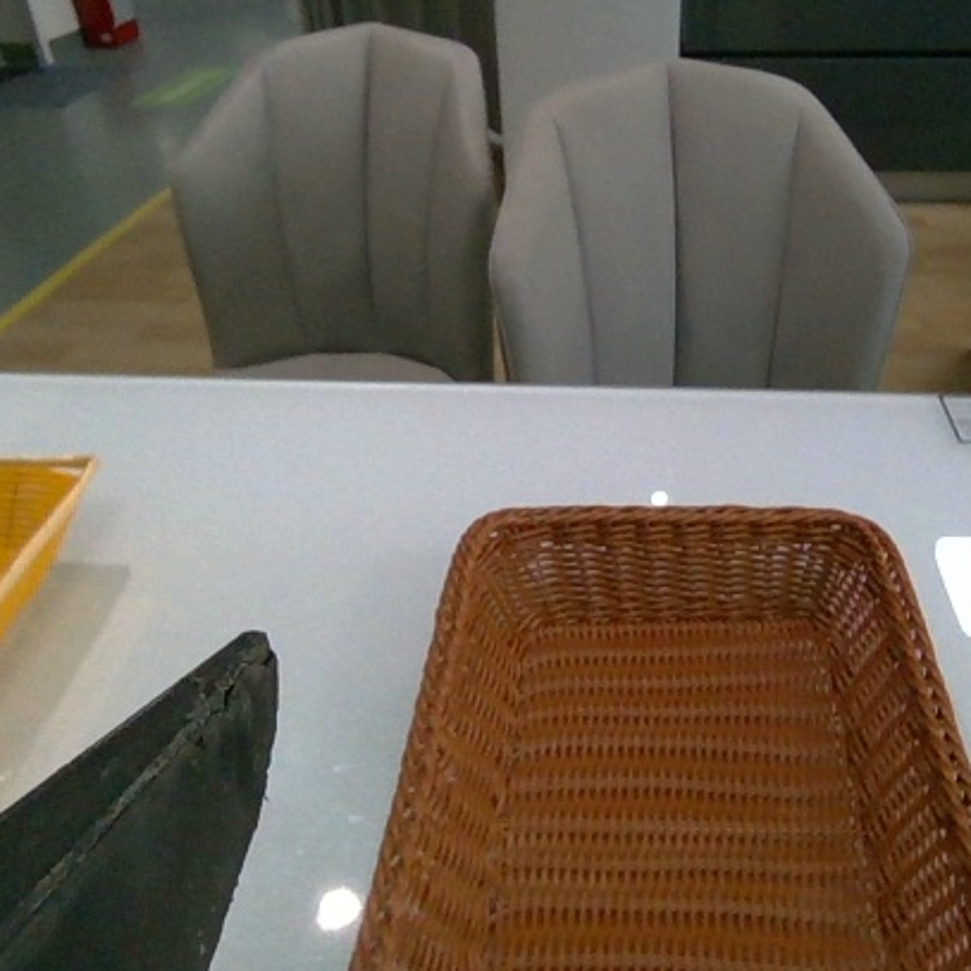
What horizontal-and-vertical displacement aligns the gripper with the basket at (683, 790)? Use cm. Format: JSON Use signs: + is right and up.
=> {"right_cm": 3.6, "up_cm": -30.5}
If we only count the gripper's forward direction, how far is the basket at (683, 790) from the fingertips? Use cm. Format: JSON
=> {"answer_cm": 24.1}
